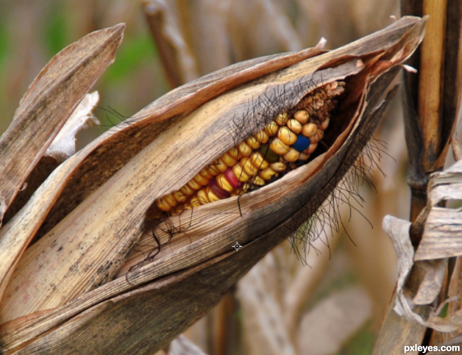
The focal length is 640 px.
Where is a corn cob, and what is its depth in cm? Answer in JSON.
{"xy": [260, 154], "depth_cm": 31.1}
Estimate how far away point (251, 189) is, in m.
0.312
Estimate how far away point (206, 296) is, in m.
0.322
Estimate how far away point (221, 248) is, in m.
0.311
